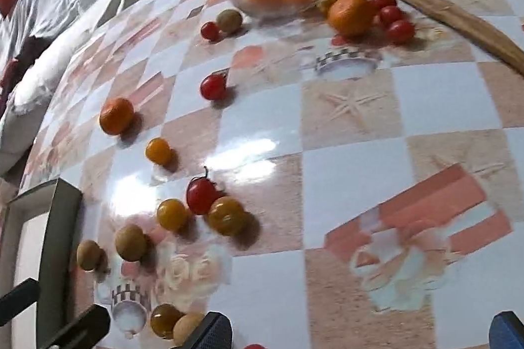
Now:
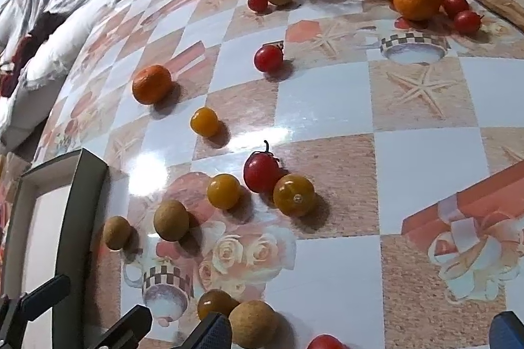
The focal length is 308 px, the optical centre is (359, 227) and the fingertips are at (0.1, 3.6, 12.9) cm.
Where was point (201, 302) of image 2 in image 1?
[152, 315]
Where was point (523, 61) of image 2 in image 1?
[460, 64]
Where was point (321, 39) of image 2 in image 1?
[263, 64]
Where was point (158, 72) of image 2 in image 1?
[122, 104]
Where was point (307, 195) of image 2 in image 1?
[236, 215]
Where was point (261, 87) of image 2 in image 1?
[207, 115]
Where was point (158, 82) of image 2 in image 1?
[122, 114]
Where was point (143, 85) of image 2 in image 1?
[108, 118]
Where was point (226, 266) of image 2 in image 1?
[176, 283]
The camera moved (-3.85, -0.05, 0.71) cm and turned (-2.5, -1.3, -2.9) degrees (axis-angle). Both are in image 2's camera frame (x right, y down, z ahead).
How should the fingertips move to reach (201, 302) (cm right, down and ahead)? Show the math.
Match in image 1: (152, 315)
Lens distortion: too large to triangulate
Estimated depth ≈ 15.1 cm
Right of the camera ≈ -8.8 cm
Down from the camera ≈ 4.1 cm
From the fingertips = (right, down, depth) - fingertips = (-8.8, 4.1, 15.1) - (0.1, 3.6, 12.9) = (-8.9, 0.5, 2.2) cm
Would closing now pinch that exact spot? no
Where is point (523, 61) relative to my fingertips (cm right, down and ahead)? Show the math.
Match in image 1: (460, 64)
Lens distortion: too large to triangulate
Estimated depth ≈ 18.4 cm
Right of the camera ≈ 12.5 cm
Down from the camera ≈ -12.6 cm
From the fingertips = (right, down, depth) - fingertips = (12.5, -12.6, 18.4) - (0.1, 3.6, 12.9) = (12.4, -16.2, 5.5) cm
Would closing now pinch that exact spot? no
